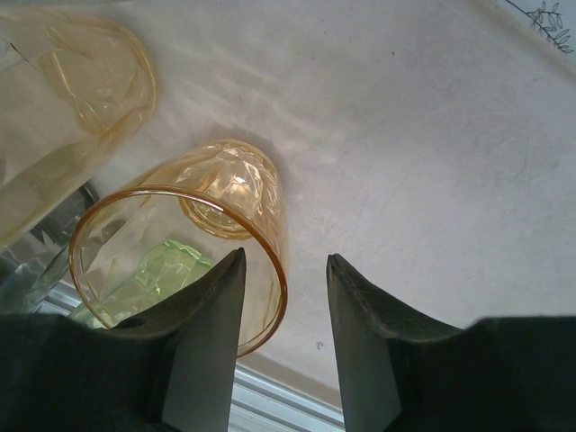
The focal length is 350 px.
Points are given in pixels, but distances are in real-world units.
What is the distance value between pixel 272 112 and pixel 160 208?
9.4cm

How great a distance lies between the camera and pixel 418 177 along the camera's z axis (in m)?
0.198

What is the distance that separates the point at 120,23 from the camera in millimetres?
174

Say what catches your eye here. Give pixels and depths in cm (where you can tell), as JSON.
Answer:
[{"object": "small orange glass", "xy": [193, 261]}, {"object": "tray", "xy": [423, 135], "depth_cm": 18.7}, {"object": "big orange glass", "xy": [63, 90]}]

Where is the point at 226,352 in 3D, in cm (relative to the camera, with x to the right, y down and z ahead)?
(-1.9, 4.1, 10.5)

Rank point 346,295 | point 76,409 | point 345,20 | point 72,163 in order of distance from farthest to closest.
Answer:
point 345,20
point 72,163
point 346,295
point 76,409

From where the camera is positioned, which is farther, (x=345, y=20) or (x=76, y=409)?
(x=345, y=20)

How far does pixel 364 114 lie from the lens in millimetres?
185

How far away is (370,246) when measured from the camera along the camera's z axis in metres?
0.223

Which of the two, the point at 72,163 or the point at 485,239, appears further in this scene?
the point at 485,239

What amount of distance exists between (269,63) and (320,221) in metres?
0.094

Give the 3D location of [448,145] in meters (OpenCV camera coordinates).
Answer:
(0.085, -0.037, 0.188)

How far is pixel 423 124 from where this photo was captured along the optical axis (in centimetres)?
18.4

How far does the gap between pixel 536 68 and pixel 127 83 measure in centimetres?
19.0

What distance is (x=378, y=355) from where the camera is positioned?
6.3 cm

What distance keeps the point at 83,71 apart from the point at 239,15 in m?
0.080

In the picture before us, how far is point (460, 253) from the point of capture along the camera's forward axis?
8.64 inches

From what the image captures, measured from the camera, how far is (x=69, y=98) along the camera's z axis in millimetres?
113
